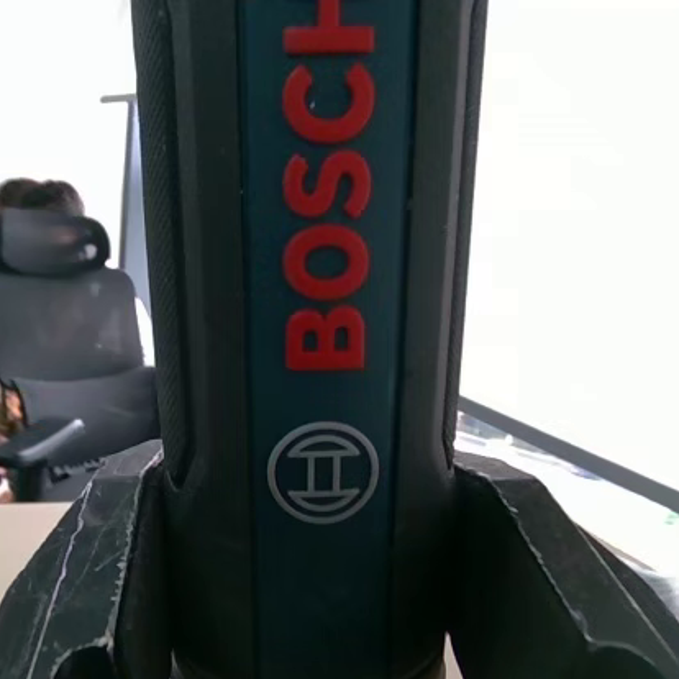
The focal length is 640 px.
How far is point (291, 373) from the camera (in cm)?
6.5
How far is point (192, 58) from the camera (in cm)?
6.0
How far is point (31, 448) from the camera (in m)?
1.247
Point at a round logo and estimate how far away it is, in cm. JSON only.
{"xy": [323, 468], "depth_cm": 6.7}
